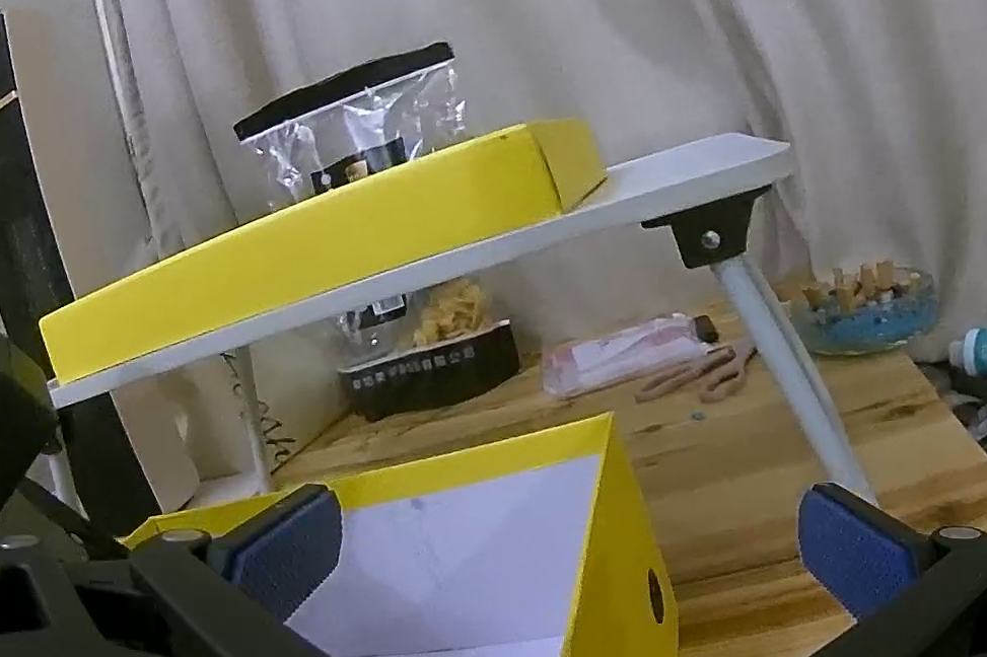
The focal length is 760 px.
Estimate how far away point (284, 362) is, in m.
0.846
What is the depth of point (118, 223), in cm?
89.9
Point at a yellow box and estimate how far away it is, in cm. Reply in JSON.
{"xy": [513, 177], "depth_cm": 27.5}
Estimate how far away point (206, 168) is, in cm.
90.5
